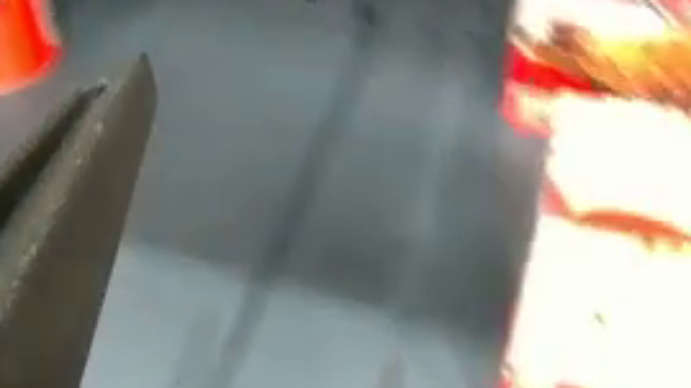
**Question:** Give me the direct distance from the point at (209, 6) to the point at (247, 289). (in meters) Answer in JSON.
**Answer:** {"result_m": 0.193}

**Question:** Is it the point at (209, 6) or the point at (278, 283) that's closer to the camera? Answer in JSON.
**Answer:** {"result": "point at (278, 283)"}

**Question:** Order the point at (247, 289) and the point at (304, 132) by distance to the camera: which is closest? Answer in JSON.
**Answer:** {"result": "point at (247, 289)"}

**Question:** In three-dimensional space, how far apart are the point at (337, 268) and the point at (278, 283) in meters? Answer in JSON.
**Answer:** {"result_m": 0.027}

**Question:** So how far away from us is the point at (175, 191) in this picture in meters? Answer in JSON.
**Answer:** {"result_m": 0.408}

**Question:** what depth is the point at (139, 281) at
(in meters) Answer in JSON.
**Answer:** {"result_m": 0.375}

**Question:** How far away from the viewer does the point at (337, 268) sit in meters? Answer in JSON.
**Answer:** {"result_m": 0.379}

